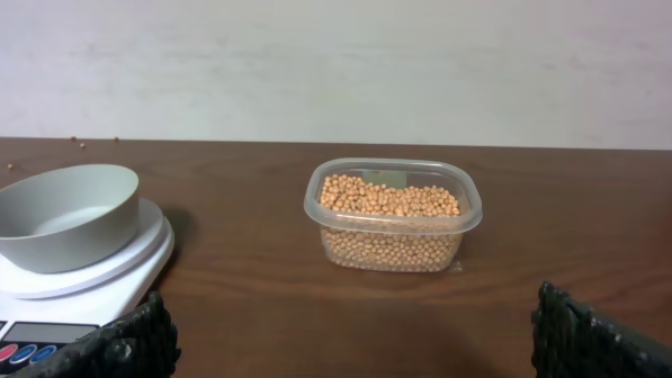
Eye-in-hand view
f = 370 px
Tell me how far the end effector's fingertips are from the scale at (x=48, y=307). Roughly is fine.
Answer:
307 millimetres, roughly.
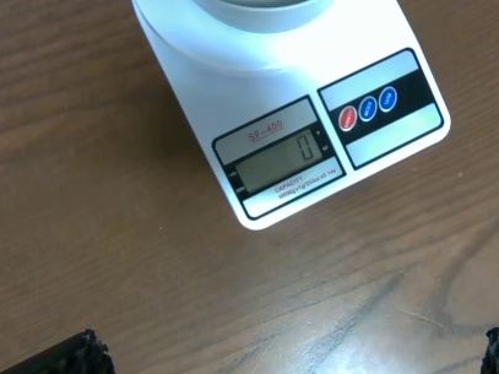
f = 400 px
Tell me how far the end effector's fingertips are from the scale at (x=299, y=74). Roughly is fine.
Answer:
195 millimetres, roughly.
